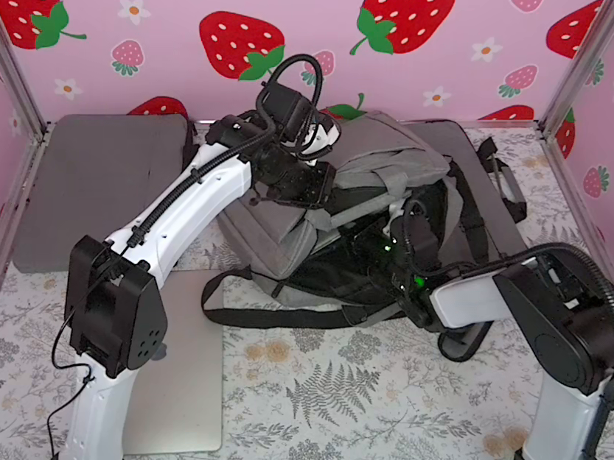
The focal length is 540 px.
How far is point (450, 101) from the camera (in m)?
1.232
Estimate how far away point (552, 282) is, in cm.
59.0
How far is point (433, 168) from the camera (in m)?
0.862
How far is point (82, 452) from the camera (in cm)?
62.1
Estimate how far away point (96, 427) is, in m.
0.598
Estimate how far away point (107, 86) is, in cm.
118.8
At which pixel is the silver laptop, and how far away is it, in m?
(177, 408), 0.868 m
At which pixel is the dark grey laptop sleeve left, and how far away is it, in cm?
(95, 170), 120.1 cm
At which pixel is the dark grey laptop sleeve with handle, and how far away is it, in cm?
(479, 221), 94.7 cm
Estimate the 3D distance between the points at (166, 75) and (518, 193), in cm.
78.5
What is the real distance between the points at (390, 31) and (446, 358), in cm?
63.3
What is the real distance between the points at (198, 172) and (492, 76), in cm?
84.4
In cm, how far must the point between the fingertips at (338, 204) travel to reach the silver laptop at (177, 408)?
42.0
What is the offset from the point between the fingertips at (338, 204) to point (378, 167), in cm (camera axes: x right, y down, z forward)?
6.1, -5.8, -0.9
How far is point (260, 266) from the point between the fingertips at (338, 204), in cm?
16.2
